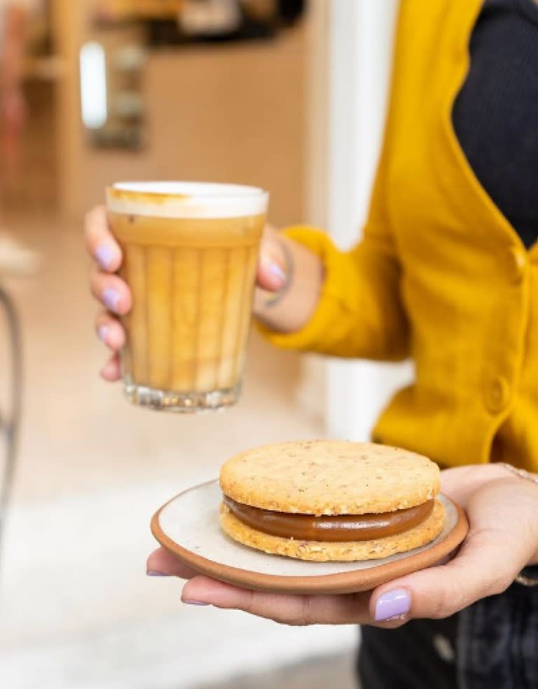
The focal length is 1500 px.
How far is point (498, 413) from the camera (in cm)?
78.5
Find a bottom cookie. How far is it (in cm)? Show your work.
Position in the image: (333, 548)
Endpoints: (230, 537), (438, 533)
Span in pixels = √((438 - 230)² + (537 - 533)²) = 208 px
True span ≈ 8.9 cm
Distance from the camera = focal length × true span / span in pixels = 1500 × 8.9 / 208 = 64.2 cm
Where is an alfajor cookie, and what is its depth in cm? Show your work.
Position in the image: (331, 499)
Endpoints: (224, 497), (440, 503)
Span in pixels = √((440 - 224)² + (503 - 497)²) = 216 px
True span ≈ 9.4 cm
Distance from the camera = focal length × true span / span in pixels = 1500 × 9.4 / 216 = 65.3 cm
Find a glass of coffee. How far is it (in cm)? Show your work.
Position in the image: (186, 287)
Endpoints: (184, 411), (188, 182)
Span in pixels = √((188 - 184)² + (411 - 182)²) = 229 px
True span ≈ 12.6 cm
Distance from the camera = focal length × true span / span in pixels = 1500 × 12.6 / 229 = 82.5 cm
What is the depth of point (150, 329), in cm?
82.3
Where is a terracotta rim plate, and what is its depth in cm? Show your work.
Position in the image: (283, 572)
Endpoints: (157, 539), (445, 556)
Span in pixels = √((445 - 157)² + (556 - 539)²) = 289 px
True span ≈ 12.2 cm
Distance from the camera = focal length × true span / span in pixels = 1500 × 12.2 / 289 = 63.3 cm
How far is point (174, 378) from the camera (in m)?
0.847
